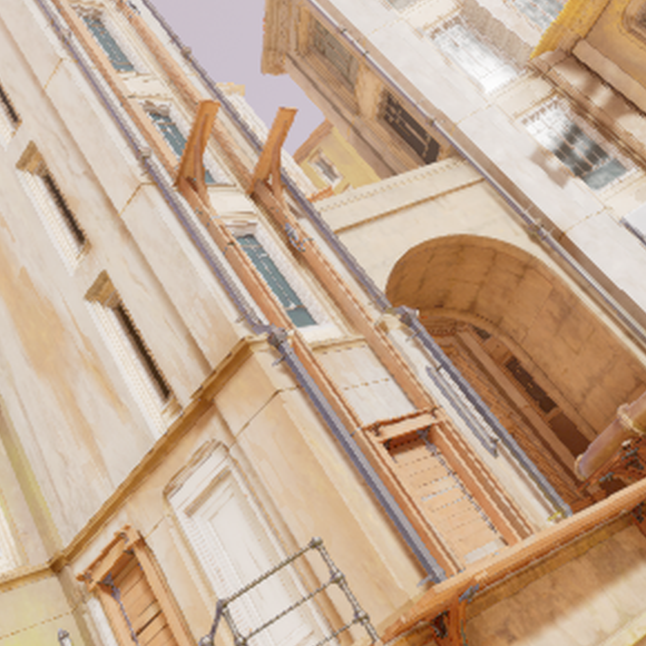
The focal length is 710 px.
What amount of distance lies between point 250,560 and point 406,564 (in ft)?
8.54

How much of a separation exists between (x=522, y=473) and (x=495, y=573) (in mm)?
4969

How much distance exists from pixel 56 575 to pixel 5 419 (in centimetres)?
344

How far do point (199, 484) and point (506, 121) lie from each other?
1136 centimetres

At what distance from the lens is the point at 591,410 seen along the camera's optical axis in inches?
616

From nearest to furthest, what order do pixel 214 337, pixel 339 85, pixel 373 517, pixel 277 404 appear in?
pixel 373 517, pixel 277 404, pixel 214 337, pixel 339 85

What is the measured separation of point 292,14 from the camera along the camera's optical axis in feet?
72.0

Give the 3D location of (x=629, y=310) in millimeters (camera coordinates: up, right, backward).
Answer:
(196, 6107, -14406)

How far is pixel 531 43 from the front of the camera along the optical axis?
59.1 feet

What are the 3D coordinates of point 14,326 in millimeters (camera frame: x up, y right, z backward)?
(-107, -6185, -14186)

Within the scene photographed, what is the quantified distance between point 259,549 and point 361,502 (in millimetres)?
1979

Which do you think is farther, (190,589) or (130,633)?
(130,633)

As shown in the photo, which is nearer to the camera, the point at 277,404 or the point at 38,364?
the point at 277,404

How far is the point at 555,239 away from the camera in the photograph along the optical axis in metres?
15.5

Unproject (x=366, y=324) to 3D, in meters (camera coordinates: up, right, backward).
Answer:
(-0.06, 0.71, -11.79)

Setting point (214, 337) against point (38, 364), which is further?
point (38, 364)

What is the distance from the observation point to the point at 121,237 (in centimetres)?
1257

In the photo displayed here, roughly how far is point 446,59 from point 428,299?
6.21m

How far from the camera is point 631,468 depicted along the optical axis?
15122 mm

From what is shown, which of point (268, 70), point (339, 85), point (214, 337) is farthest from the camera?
point (268, 70)

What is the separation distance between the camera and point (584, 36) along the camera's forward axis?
1738cm

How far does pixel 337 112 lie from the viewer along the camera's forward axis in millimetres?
21458

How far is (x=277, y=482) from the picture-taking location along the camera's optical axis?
9.53 meters
